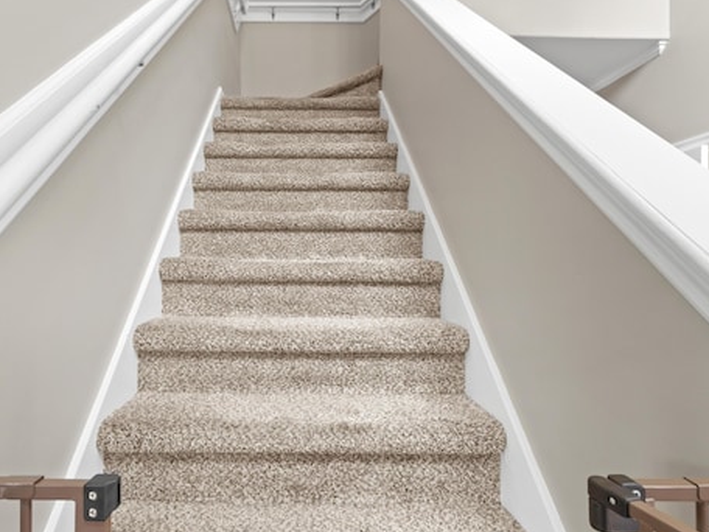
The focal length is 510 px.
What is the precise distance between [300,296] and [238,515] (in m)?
0.66

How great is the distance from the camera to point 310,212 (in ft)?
5.84

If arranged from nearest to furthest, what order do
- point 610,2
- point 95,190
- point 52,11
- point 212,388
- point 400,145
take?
point 52,11 → point 95,190 → point 212,388 → point 400,145 → point 610,2

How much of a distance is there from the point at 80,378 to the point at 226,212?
85 cm

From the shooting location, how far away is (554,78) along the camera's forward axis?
1.08 m

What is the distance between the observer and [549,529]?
0.92 meters

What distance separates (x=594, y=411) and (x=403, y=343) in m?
0.52

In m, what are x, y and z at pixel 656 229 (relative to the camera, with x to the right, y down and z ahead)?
(0.37, -0.05, 0.67)

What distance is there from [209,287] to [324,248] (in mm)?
408

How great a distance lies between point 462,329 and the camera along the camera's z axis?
52.5 inches

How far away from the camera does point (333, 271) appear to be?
4.94 feet

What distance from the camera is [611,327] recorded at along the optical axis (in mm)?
811

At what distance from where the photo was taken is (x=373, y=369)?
1.30 m

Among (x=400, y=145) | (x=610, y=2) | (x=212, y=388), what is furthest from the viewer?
(x=610, y=2)

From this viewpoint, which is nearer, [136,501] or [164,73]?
[136,501]

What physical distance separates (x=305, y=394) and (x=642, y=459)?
2.39 ft

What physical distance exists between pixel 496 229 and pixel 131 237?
90 cm

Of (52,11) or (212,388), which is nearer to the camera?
(52,11)

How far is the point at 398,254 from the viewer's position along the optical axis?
1.73 metres

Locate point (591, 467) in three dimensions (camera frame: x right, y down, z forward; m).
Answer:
(0.38, 0.32, 0.86)

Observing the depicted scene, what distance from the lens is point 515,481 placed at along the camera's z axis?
1.05 meters

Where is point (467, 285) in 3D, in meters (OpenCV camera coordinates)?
(0.29, 0.05, 1.38)
